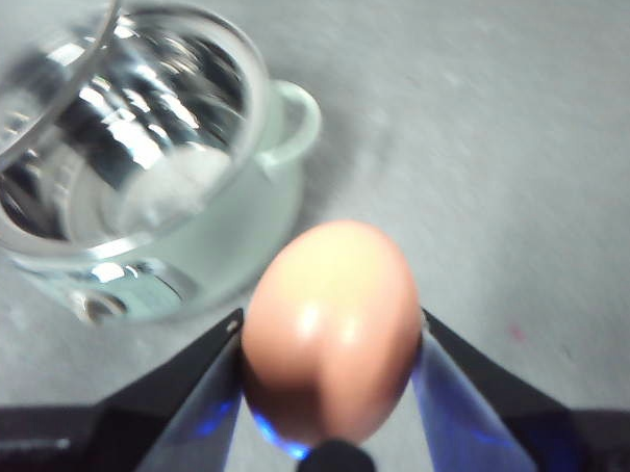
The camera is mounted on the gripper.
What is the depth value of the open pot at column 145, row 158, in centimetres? about 47.0 centimetres
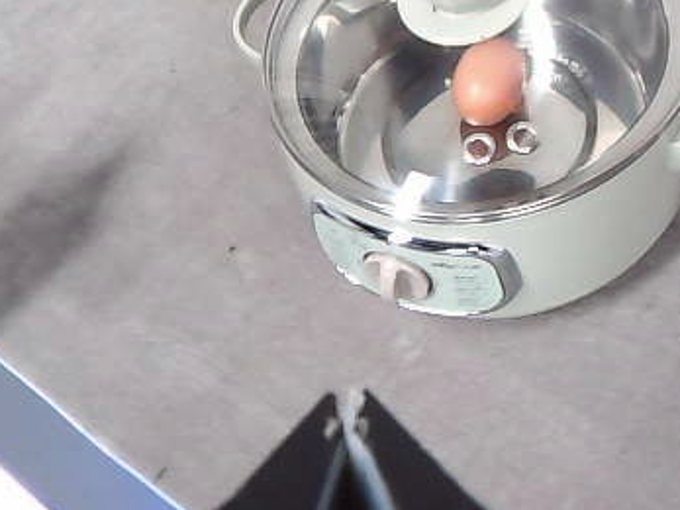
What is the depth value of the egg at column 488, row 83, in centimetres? about 51.9 centimetres
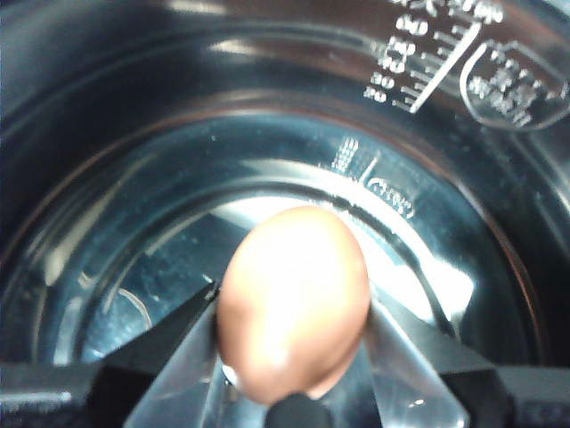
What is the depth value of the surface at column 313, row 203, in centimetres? about 17.3 centimetres
